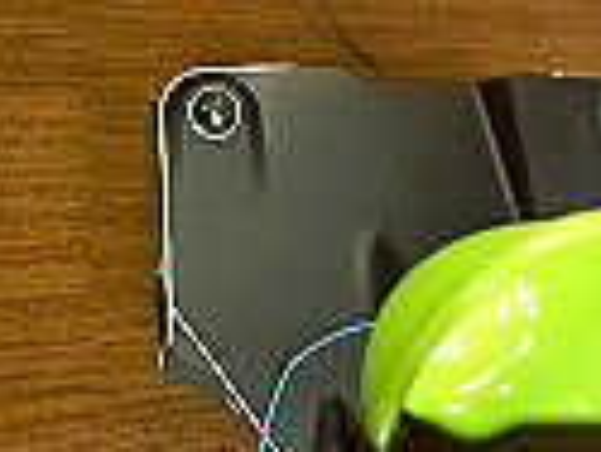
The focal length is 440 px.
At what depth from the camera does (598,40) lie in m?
0.825

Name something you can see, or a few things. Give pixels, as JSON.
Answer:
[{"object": "lime-green bowl", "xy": [531, 329]}]

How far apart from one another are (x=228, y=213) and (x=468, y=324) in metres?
0.317

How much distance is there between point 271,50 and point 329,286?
0.314 m

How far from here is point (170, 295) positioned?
1.312 ft

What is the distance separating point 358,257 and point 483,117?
0.277m

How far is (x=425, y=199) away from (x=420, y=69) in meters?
0.202

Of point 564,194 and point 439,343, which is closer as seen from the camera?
point 439,343

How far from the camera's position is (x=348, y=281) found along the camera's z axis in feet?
1.437

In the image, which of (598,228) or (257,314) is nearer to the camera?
(598,228)

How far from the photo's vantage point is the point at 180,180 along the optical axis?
42.3 centimetres

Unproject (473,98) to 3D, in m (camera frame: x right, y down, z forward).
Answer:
(0.226, -0.167, 0.584)

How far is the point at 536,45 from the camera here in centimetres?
71.7

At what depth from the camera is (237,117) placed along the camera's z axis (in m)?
0.443

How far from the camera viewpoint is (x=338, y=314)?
0.428 metres

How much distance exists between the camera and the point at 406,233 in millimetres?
503

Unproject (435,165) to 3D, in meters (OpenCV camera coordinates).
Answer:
(0.163, -0.073, 0.539)

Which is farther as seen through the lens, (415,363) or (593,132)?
(593,132)
